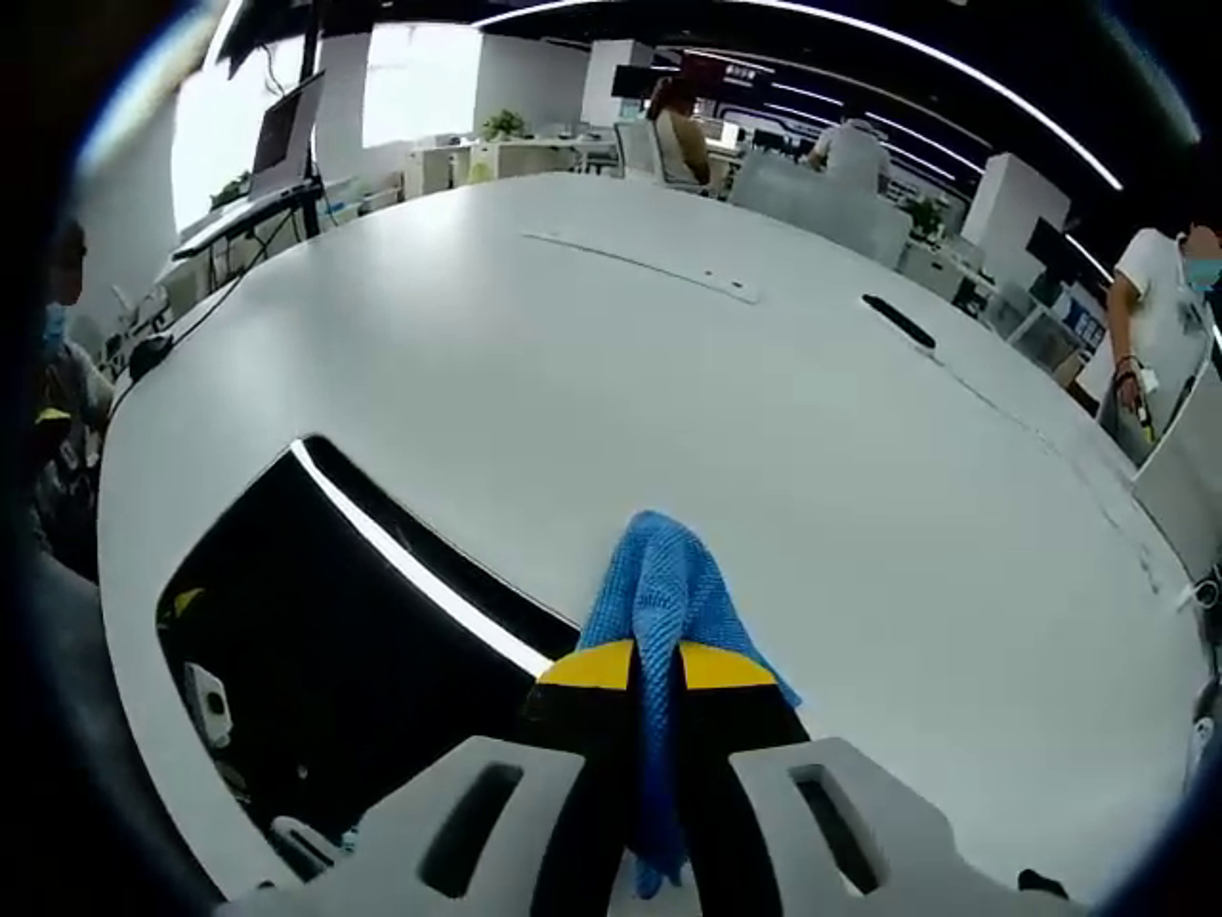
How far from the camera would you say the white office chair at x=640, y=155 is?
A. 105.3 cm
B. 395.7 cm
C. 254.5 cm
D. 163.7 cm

D. 163.7 cm

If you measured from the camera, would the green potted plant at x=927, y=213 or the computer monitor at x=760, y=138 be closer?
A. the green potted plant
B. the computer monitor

A. the green potted plant

